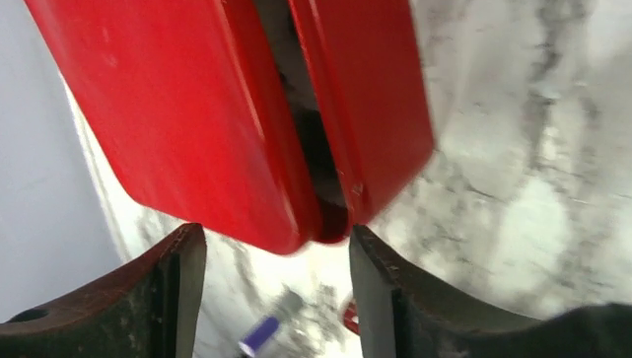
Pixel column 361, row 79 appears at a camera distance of 14.2 centimeters.
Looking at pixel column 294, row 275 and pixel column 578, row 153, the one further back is pixel column 294, row 275.
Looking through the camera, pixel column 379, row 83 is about 15.0 centimeters away.
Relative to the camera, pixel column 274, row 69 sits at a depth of 13.6 centimeters.
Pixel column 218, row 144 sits 16.1 centimeters from the camera.
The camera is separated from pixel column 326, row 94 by 13.3 centimeters.
